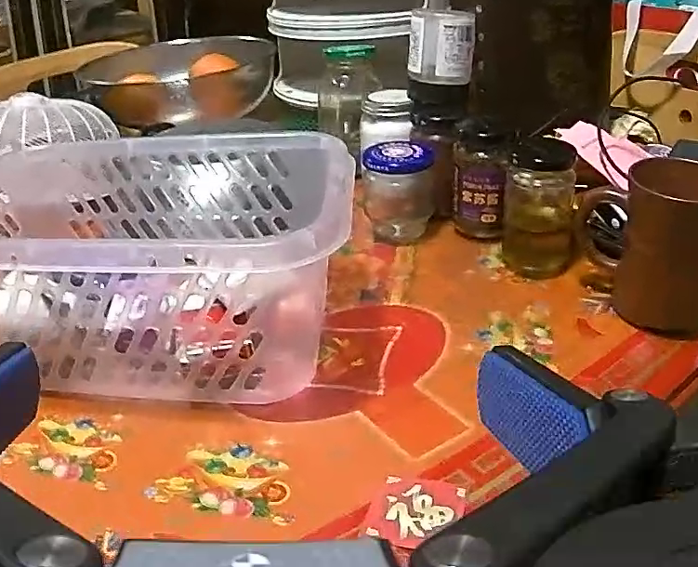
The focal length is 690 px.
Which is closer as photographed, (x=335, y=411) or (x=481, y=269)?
(x=335, y=411)

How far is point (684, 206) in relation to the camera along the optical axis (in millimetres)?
441

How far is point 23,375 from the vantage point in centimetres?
11.8

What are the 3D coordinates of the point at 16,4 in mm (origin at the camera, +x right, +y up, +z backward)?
(-673, 559, -1206)

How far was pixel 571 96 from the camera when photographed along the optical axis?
0.678 metres

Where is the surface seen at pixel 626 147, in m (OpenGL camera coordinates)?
(0.276, 0.125, -0.633)

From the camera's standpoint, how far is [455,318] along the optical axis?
1.739 ft

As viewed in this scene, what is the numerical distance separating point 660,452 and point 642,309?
44.8 cm

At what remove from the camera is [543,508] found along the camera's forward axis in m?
0.070

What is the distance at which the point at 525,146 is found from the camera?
55.3cm

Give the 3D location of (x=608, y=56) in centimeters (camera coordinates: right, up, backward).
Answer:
(29.3, 24.0, -69.9)

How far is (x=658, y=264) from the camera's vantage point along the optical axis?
0.472 meters

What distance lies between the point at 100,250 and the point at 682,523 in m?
0.355

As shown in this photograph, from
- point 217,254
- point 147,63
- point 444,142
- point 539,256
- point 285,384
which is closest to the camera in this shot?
point 217,254

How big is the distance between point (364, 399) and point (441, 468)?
0.261 feet

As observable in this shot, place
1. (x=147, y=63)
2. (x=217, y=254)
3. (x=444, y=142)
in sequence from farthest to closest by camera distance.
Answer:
(x=147, y=63) → (x=444, y=142) → (x=217, y=254)

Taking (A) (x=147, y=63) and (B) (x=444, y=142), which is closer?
(B) (x=444, y=142)

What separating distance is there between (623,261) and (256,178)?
292 mm

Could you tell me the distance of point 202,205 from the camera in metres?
0.542

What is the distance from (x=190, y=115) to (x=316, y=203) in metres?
0.435

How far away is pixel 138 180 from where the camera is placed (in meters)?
0.539

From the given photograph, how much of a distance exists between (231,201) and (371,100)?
21.6 centimetres

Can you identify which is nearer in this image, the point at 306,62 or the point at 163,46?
the point at 306,62
